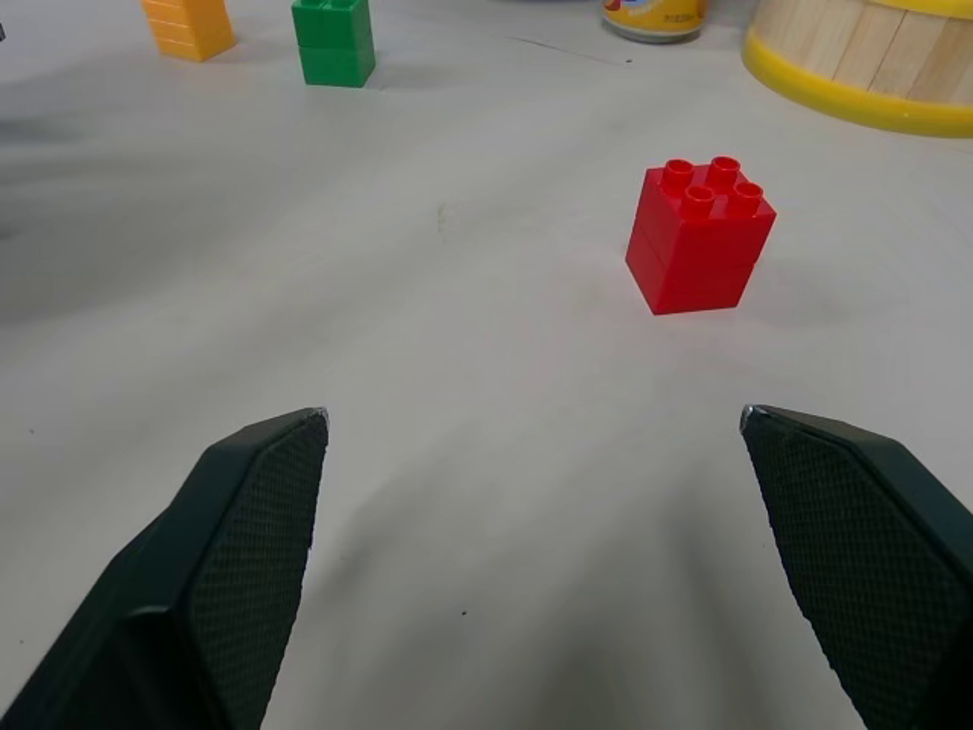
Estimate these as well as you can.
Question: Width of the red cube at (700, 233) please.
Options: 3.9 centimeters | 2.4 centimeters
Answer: 3.9 centimeters

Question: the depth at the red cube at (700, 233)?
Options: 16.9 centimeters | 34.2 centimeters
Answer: 16.9 centimeters

